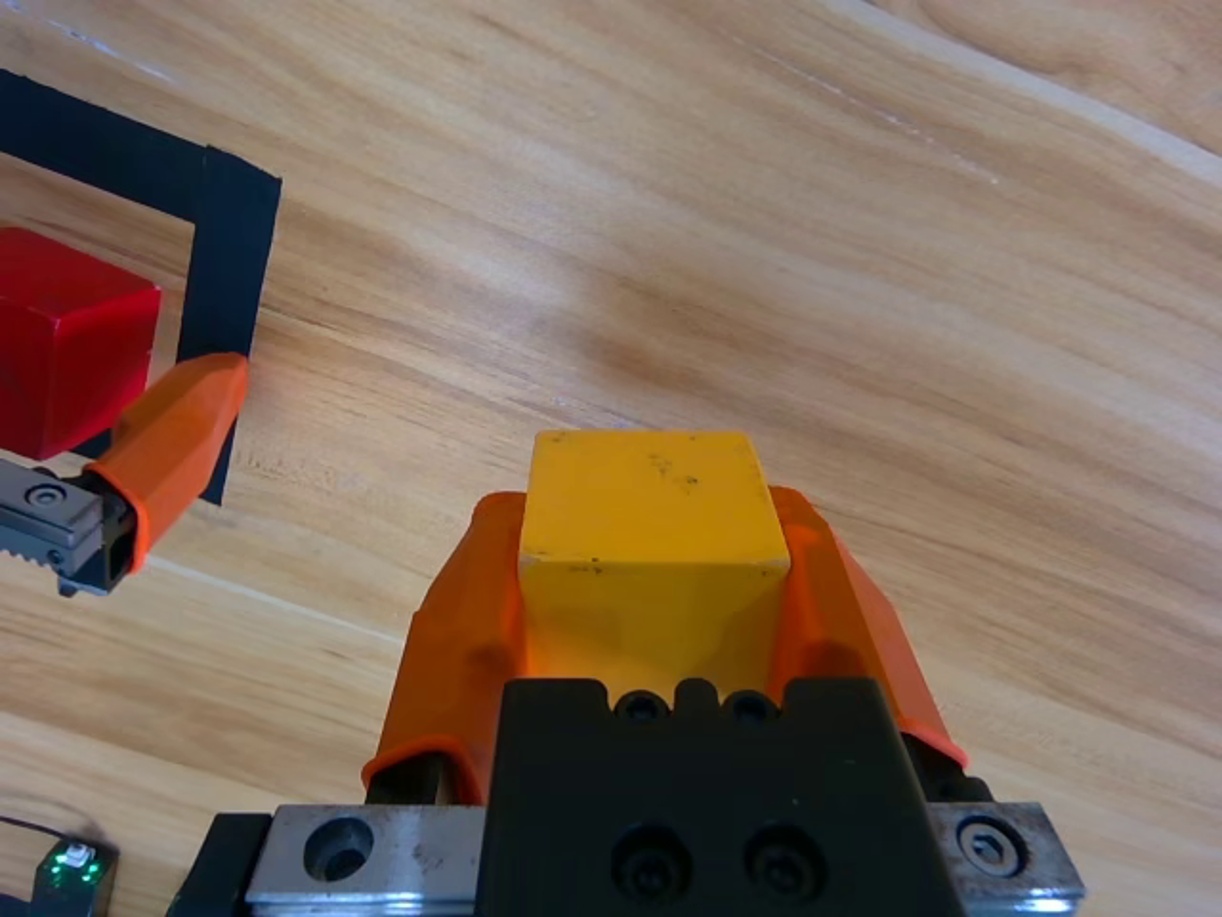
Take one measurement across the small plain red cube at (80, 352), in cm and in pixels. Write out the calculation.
Actual span ≈ 4.9 cm
Edge pixels: (80, 253), (80, 442)
Span in pixels = 442 - 253 = 189 px
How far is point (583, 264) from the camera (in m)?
0.196
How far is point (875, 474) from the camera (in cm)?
21.8
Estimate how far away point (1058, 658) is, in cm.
24.2
